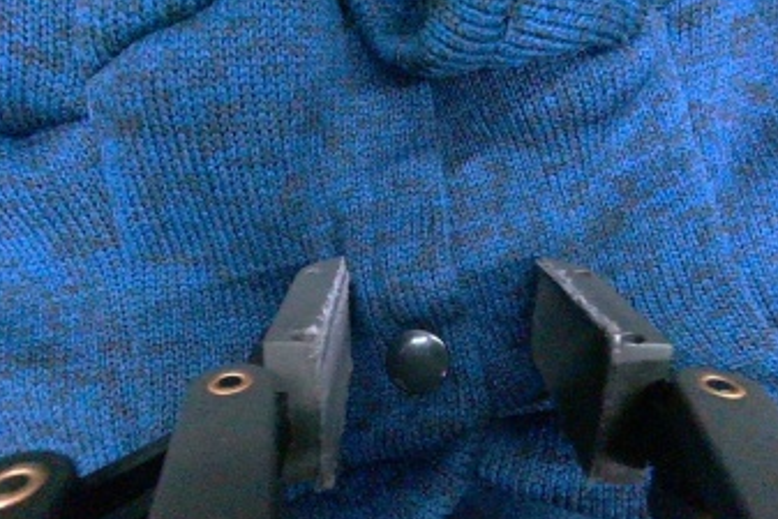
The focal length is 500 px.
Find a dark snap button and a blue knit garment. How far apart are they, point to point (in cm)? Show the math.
Dark snap button: pixel (419, 363), depth: about 9.2 cm
Blue knit garment: pixel (259, 164), depth: about 9.8 cm
Offset across the image: about 4.9 cm
Depth offset = 9.8 - 9.2 = 0.6 cm
Straight-line distance = sqrt(offset across the image^2 + depth offset^2) = sqrt(4.9^2 + 0.6^2) = 4.9 cm
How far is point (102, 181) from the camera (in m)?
0.097
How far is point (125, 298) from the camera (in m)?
0.103
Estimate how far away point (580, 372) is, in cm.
7.6
